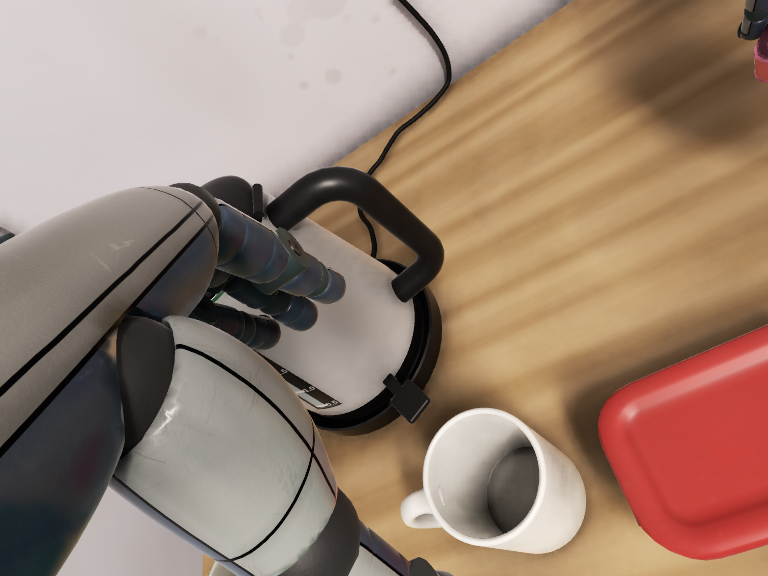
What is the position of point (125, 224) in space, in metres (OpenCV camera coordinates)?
(-0.045, -0.011, 0.092)

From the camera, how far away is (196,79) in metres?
0.613

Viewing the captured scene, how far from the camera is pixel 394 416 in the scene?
1.566 feet

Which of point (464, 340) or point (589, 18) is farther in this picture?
point (589, 18)

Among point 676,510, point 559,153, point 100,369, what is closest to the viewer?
point 100,369

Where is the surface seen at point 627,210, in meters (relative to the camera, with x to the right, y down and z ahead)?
(0.205, -0.065, 0.447)

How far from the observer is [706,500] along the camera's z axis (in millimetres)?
279

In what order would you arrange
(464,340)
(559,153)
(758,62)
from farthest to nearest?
(559,153) → (464,340) → (758,62)

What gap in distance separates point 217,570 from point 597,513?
0.926 ft

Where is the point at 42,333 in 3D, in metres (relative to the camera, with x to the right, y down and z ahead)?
(-0.042, 0.006, 0.065)

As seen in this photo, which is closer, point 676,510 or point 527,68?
point 676,510

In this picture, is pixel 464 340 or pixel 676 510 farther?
pixel 464 340

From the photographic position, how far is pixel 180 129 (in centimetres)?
65.9

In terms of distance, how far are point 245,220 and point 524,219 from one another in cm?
40.0

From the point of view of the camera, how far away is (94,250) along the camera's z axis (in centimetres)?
8.2

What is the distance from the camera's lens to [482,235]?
0.521m

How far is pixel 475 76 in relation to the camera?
633mm

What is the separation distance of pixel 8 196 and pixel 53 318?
776mm

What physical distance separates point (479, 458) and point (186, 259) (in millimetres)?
334

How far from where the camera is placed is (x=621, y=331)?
406mm

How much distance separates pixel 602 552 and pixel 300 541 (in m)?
0.331

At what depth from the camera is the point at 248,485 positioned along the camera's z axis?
8.2cm

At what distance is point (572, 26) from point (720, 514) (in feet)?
1.661
